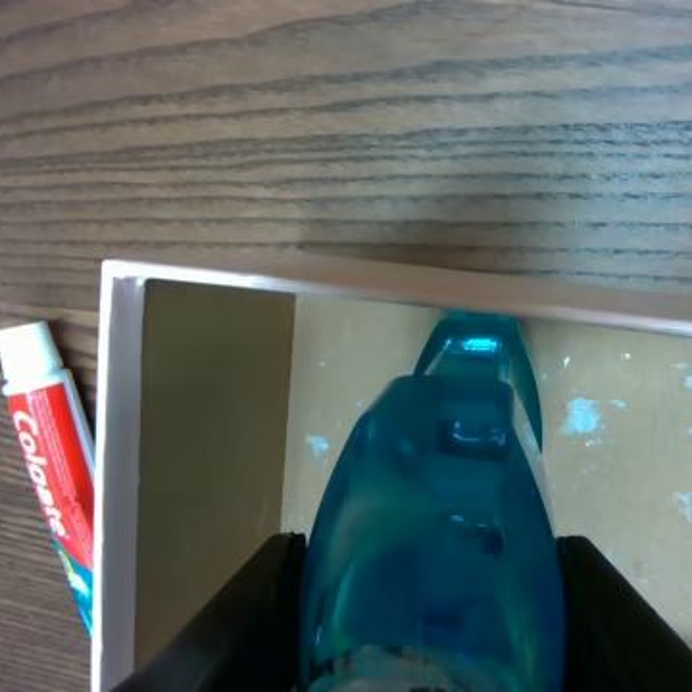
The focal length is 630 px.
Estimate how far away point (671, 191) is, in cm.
19.5
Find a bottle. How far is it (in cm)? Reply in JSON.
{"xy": [429, 585], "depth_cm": 7.3}
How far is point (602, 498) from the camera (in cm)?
21.1
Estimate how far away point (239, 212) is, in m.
0.216
